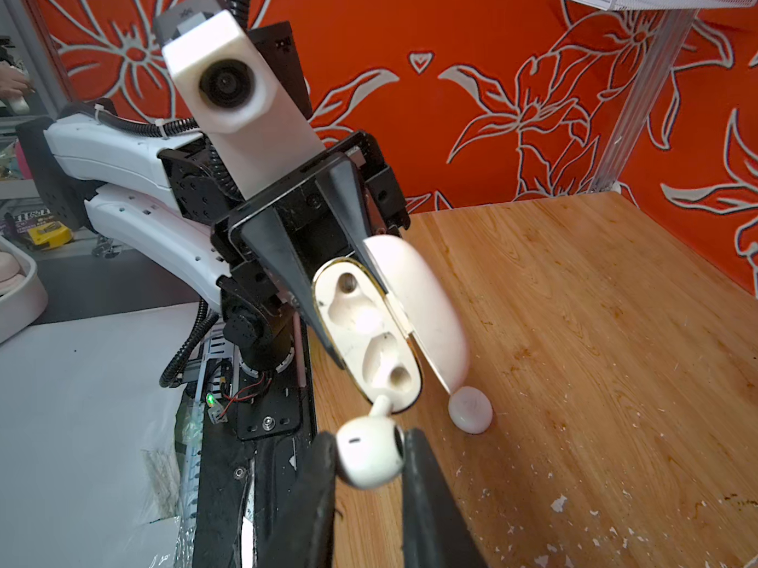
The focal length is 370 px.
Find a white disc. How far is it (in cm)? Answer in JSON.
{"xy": [467, 405], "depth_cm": 42.1}
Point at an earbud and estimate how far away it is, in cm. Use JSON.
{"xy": [369, 437], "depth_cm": 8.7}
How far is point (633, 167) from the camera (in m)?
0.813
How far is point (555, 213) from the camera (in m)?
0.756
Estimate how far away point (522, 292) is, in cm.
58.7
